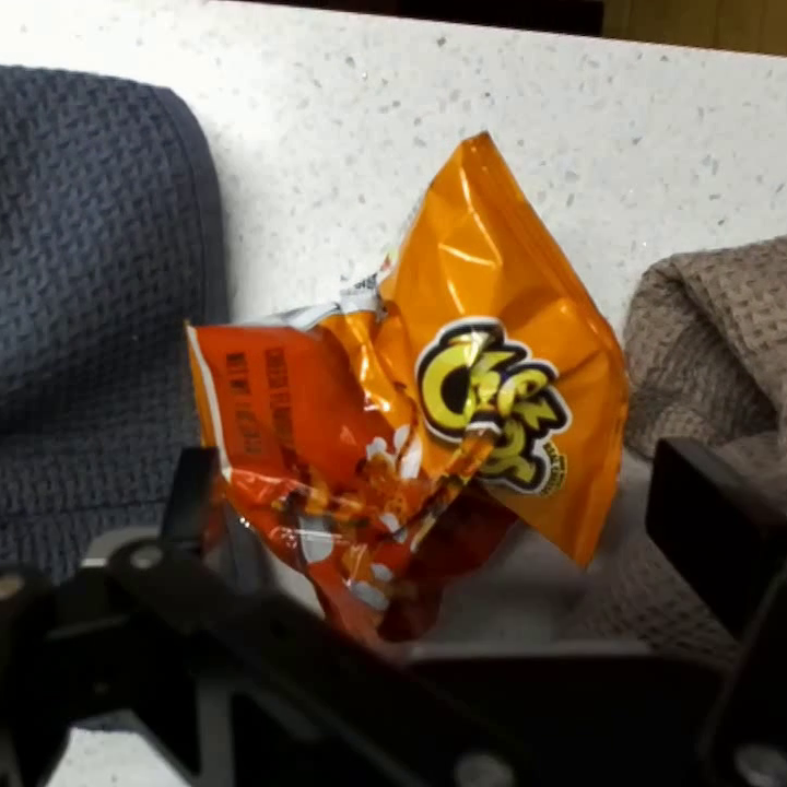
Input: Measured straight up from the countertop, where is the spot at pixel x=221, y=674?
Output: 15 centimeters
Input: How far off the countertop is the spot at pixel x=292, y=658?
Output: 15 centimeters
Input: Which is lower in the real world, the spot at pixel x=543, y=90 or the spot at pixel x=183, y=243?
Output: the spot at pixel x=543, y=90
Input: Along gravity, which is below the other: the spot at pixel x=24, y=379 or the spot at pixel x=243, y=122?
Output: the spot at pixel x=243, y=122
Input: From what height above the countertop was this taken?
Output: 23 centimeters
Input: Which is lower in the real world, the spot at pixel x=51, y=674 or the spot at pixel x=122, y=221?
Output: the spot at pixel x=122, y=221
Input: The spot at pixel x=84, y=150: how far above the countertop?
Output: 3 centimeters
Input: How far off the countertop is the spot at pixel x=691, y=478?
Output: 9 centimeters
